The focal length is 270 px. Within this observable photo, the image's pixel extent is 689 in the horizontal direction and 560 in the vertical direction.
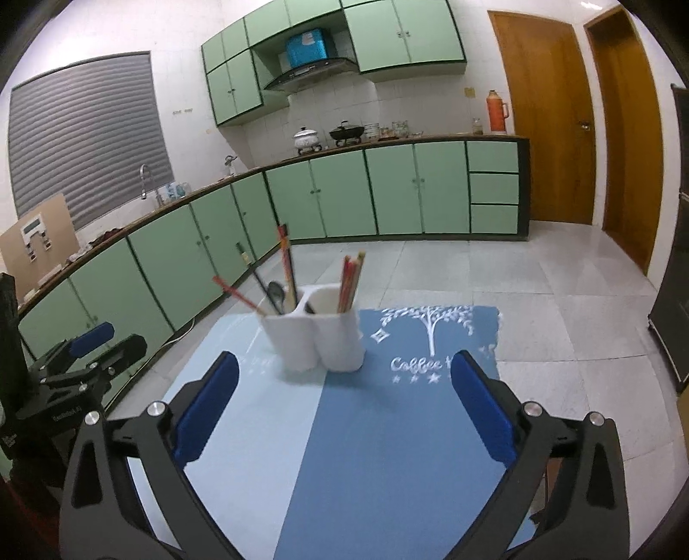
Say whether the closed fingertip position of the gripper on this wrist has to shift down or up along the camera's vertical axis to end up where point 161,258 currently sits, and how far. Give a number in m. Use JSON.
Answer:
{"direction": "up", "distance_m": 0.175}

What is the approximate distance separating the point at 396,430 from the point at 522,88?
2537mm

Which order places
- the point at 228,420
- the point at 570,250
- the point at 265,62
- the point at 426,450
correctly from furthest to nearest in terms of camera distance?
1. the point at 265,62
2. the point at 570,250
3. the point at 228,420
4. the point at 426,450

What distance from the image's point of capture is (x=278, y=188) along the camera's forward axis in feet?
7.112

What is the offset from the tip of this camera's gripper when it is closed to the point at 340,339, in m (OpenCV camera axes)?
(-0.008, 0.044, 0.231)

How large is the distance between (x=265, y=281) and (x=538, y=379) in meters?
1.787

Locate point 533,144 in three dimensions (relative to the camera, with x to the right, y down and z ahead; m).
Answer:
(1.620, -1.174, 1.613)

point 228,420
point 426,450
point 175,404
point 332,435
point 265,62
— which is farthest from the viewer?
point 265,62

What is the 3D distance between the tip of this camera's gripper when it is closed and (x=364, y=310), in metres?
0.397

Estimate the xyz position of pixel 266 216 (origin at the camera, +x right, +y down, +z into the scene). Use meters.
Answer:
(-0.694, -0.570, 2.218)

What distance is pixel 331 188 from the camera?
200.3 cm

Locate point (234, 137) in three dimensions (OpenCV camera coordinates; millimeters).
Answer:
(-1189, -1553, 2360)

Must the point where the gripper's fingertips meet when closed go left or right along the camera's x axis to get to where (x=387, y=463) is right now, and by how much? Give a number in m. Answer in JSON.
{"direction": "right", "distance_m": 0.050}

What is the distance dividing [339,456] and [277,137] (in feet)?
9.351

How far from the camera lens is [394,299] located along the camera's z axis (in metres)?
1.398

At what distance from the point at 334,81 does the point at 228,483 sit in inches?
106.34

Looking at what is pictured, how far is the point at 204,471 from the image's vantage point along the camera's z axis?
0.263 meters

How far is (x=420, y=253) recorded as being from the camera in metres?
1.789

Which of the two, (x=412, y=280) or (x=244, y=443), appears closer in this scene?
(x=244, y=443)

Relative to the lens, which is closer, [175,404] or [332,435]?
[175,404]

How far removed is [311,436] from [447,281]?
1.316m

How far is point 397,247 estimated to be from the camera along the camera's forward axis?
195.1 centimetres

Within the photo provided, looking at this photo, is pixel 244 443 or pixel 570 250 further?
pixel 570 250

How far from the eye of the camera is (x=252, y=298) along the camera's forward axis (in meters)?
1.705

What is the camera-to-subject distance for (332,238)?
2.261 metres

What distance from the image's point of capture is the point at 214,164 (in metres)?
2.175

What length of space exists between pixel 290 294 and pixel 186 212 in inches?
57.22
